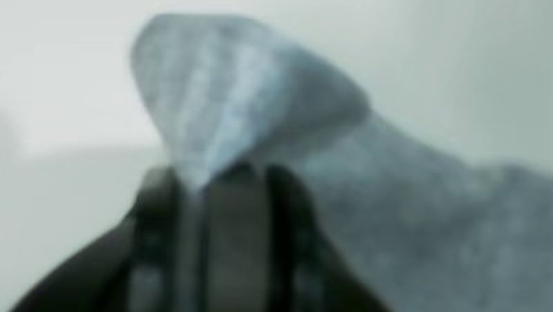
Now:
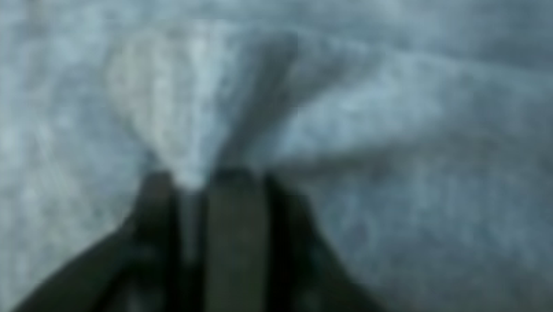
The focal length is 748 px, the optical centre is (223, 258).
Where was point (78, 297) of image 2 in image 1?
on the gripper
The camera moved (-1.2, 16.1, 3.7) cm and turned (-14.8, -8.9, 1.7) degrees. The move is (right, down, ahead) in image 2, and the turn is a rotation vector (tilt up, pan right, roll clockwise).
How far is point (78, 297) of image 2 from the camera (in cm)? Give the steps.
Match in image 1: it moves with the camera, so can't triangulate
Estimated depth ≈ 9.3 cm
